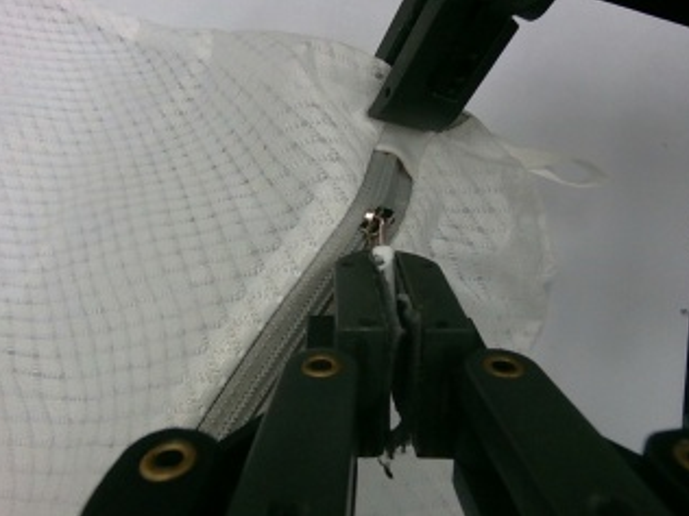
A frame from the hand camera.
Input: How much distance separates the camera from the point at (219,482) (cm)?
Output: approx. 5.6 cm
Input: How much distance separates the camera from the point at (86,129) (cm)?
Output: approx. 20.2 cm
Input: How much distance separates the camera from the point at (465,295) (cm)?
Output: approx. 16.8 cm
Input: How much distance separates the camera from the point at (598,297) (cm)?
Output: approx. 18.8 cm
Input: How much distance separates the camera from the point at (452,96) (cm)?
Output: approx. 15.4 cm
